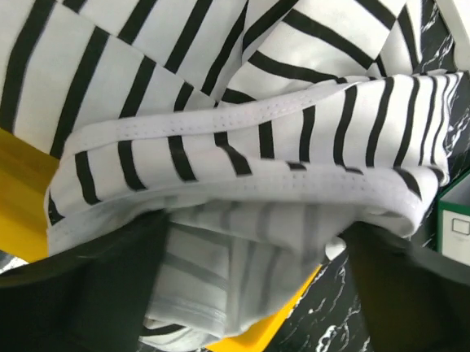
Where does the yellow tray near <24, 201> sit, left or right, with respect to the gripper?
My answer: left.
